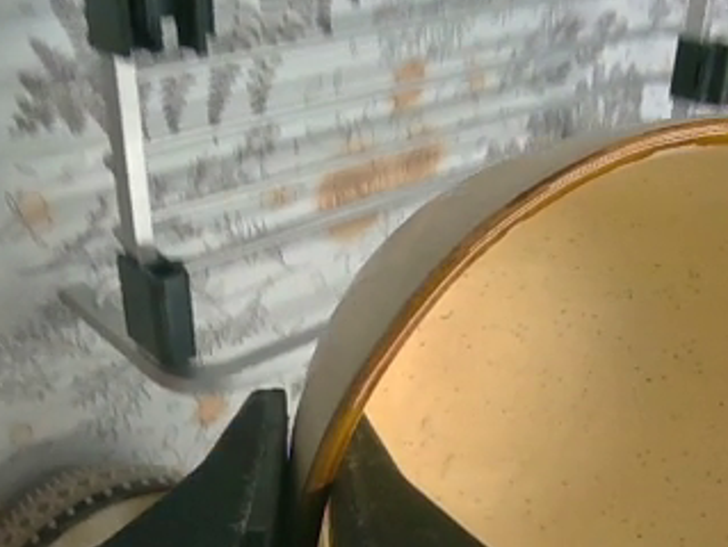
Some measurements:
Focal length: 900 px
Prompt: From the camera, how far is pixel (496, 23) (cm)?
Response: 44.1 cm

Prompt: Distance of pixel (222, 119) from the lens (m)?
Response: 0.355 m

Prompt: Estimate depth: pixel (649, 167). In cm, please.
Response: 15.2 cm

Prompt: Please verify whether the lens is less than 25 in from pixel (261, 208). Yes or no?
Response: yes

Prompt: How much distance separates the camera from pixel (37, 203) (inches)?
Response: 12.4 in

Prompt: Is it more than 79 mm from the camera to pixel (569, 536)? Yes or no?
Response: yes

